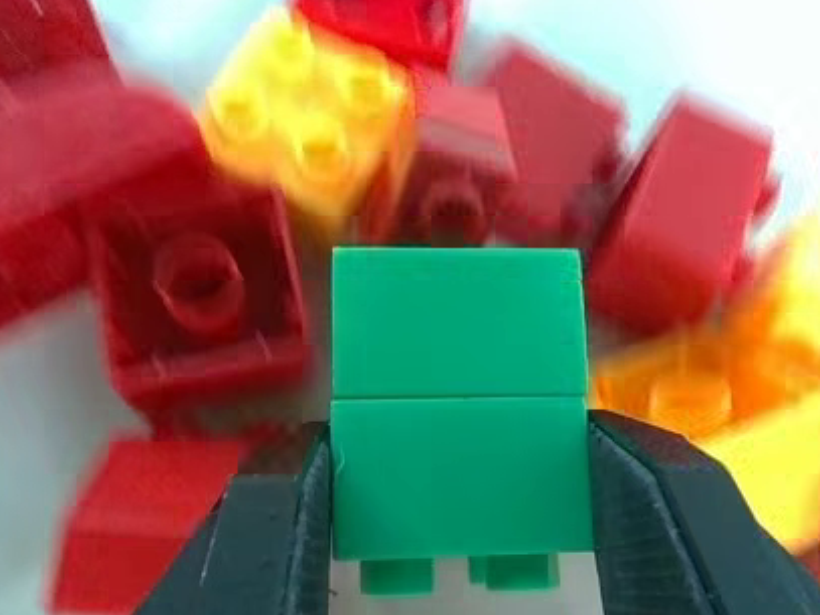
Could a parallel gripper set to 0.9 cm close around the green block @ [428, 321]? No.
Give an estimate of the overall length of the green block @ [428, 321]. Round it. It's 3 cm long.
